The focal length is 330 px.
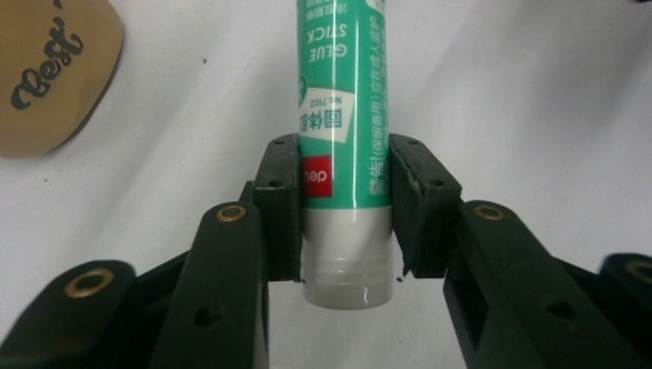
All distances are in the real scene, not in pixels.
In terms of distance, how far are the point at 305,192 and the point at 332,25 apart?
0.152 feet

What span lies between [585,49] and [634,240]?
0.09 m

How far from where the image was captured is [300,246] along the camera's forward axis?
0.09 m

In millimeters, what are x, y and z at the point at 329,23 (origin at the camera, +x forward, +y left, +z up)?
(89, -1, 43)

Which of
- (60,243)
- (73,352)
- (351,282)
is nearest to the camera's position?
(73,352)

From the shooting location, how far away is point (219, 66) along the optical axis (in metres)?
0.15

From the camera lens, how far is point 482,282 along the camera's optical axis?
62mm

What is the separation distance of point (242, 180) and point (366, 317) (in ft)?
0.25

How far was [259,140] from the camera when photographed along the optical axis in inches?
5.71

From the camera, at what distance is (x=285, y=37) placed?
0.15 metres

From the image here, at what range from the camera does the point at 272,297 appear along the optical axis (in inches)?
5.42

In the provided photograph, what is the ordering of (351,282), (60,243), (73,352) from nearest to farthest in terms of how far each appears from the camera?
(73,352) < (351,282) < (60,243)

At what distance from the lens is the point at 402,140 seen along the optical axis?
10.3 cm

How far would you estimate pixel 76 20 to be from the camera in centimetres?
11.9

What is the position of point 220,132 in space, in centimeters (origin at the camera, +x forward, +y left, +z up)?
(14.5, 4.6, 2.2)

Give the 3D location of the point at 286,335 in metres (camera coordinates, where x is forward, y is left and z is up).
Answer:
(0.136, 0.016, -0.062)

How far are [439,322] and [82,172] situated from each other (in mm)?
164

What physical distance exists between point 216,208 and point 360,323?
8.8 centimetres

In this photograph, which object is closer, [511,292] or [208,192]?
[511,292]

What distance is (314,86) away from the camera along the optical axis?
0.09m

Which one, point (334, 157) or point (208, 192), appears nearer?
point (334, 157)

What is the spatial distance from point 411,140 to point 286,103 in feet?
0.21

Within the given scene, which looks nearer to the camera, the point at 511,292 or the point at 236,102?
the point at 511,292
